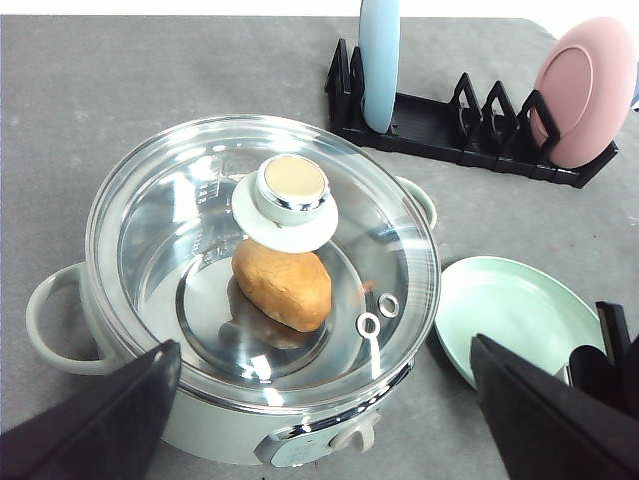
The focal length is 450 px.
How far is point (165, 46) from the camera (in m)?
0.650
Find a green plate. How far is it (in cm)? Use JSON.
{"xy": [519, 315], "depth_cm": 52.4}
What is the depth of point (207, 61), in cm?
65.4
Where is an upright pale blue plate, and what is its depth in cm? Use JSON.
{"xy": [379, 60], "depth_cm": 49.9}
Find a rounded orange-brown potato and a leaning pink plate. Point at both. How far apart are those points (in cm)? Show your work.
Rounded orange-brown potato: at (285, 283), depth ≈ 34.7 cm
Leaning pink plate: at (588, 90), depth ≈ 57.6 cm
Difference in the image plane ≈ 42.2 cm
Depth difference = 57.6 - 34.7 = 22.9 cm
Distance = √(difference in the image plane² + depth difference²) = √(42.2² + 22.9²) = 48.0 cm
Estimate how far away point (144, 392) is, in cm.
10.3
